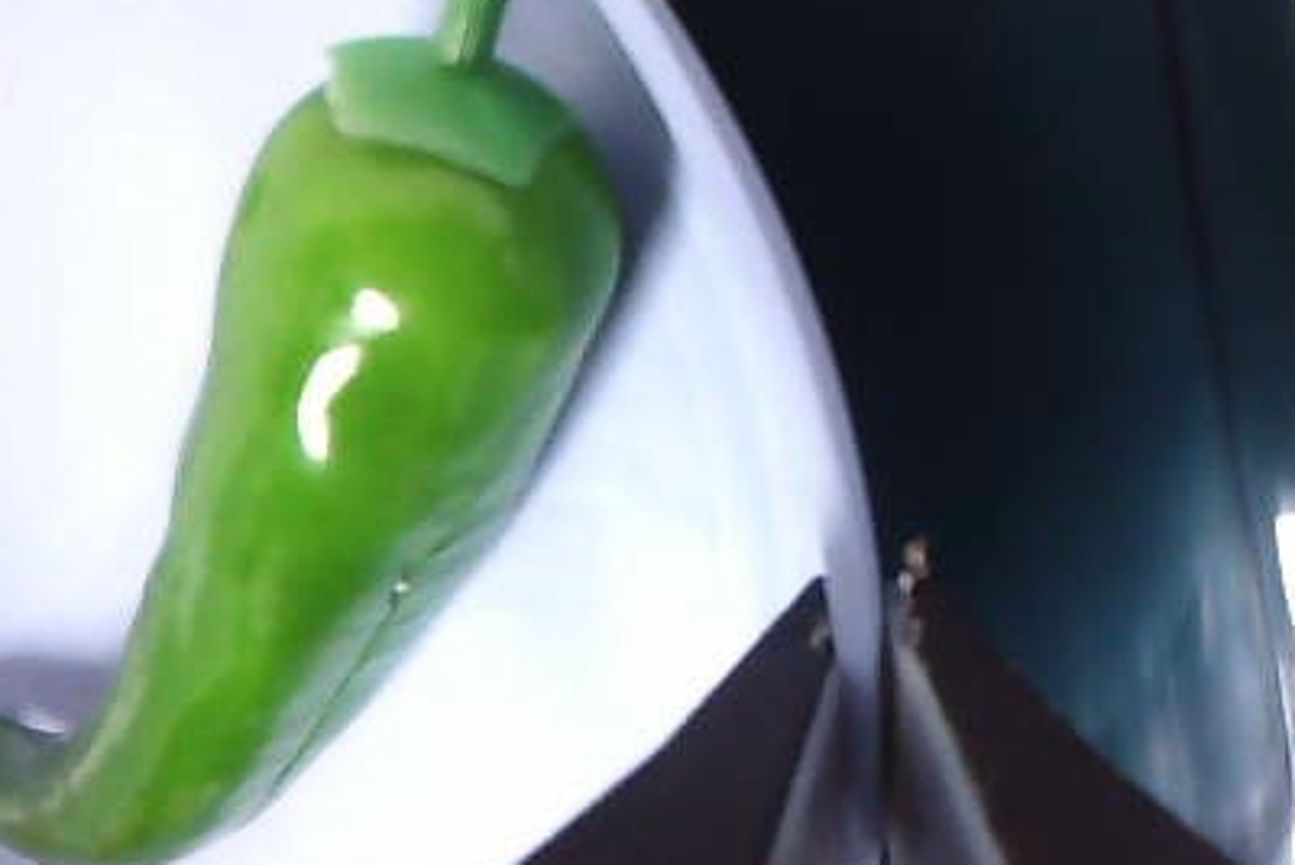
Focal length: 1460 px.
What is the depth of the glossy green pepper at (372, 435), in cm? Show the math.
Actual size ≈ 3.4 cm
Opposite edges: (212, 340), (507, 516)
Size in the image = √((507 − 212)² + (516 − 340)²) = 344 px
Depth = focal length × actual size / size in the image = 1460 × 3.4 / 344 = 14.4 cm
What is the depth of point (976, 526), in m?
0.174
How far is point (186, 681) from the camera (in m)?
0.154
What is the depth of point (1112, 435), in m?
0.164
